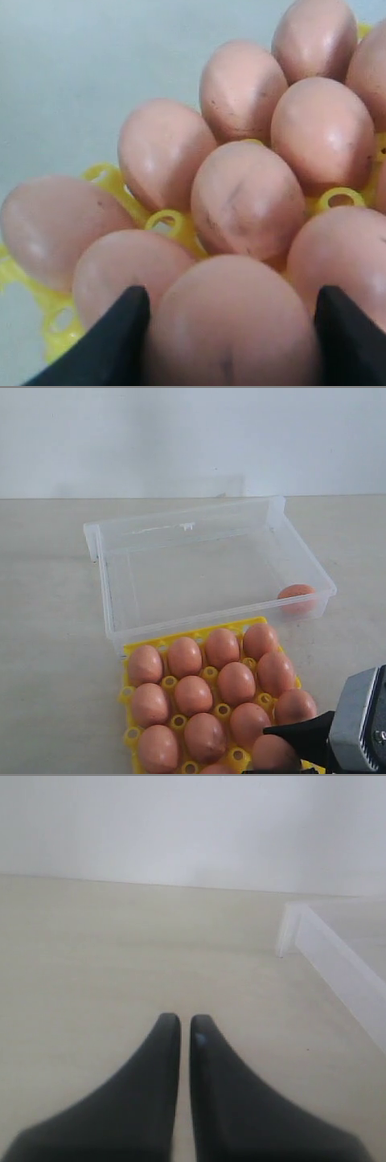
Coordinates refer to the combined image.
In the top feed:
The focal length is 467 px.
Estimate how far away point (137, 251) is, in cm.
14.0
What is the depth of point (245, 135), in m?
0.203
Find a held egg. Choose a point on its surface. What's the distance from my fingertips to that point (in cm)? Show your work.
Where the fingertips would meet: pixel (234, 320), depth ≈ 12.0 cm
Held egg: pixel (233, 368), depth ≈ 8.3 cm
Forward = object depth - fingertip depth = 8.3 - 12.0 = -3.7 cm
Right of the fingertips ≈ 0.0 cm
Down from the fingertips ≈ -0.2 cm
Straight-line distance = √(forward² + right² + down²) = √((-3.7)² + 0.0² + (-0.2)²) = 3.7 cm
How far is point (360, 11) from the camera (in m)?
0.347
